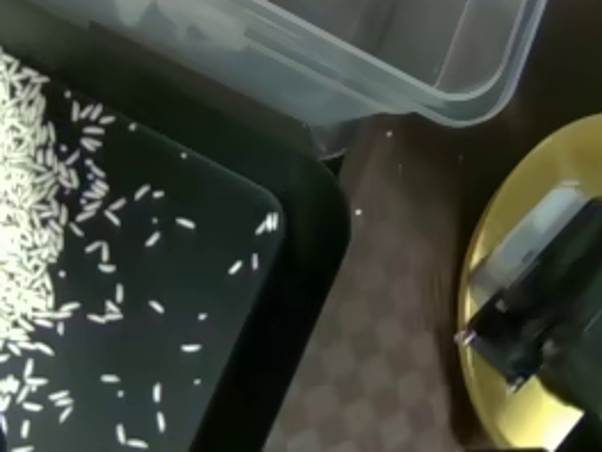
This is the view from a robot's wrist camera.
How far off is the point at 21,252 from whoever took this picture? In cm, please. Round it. Depth: 26 centimetres.
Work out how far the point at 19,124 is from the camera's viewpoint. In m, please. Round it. The depth is 0.26 metres.
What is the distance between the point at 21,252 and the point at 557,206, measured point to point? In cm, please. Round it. About 18 centimetres apart.
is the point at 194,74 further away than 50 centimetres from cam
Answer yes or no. No
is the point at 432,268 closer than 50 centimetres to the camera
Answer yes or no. Yes
